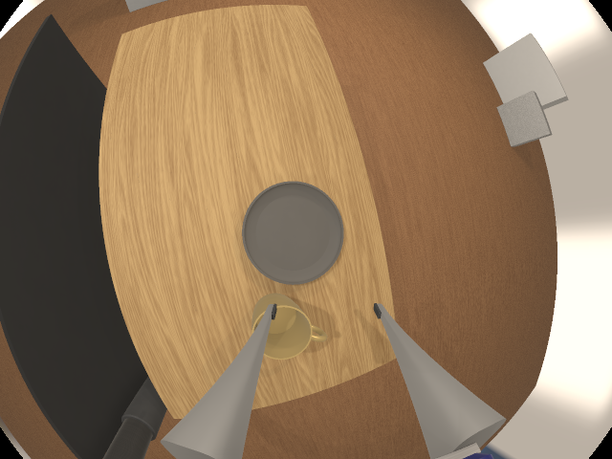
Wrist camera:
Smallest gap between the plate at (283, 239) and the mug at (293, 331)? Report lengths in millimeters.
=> 19 mm
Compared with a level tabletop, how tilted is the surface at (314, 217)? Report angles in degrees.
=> 0°
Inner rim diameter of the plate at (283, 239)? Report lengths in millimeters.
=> 166 mm
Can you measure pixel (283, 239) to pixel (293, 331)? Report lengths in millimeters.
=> 157 mm
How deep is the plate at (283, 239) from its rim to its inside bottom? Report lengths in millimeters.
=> 10 mm
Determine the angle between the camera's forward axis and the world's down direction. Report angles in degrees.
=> 14°
